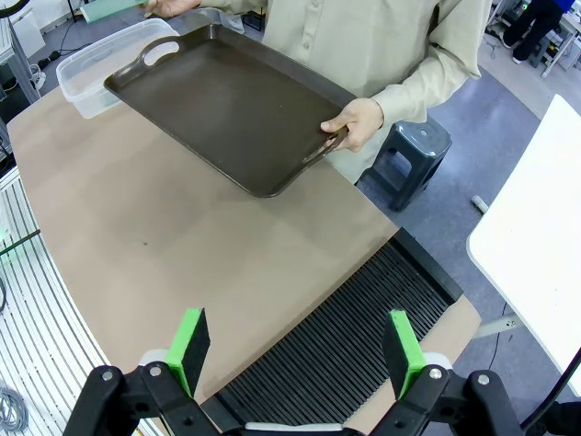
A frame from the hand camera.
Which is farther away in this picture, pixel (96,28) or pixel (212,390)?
pixel (96,28)
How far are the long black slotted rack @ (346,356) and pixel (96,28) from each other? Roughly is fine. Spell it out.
three thousand one hundred sixty-eight millimetres
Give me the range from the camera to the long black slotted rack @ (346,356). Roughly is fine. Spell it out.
five hundred twenty-nine millimetres
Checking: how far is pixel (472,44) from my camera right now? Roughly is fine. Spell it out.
four hundred eighty-three millimetres
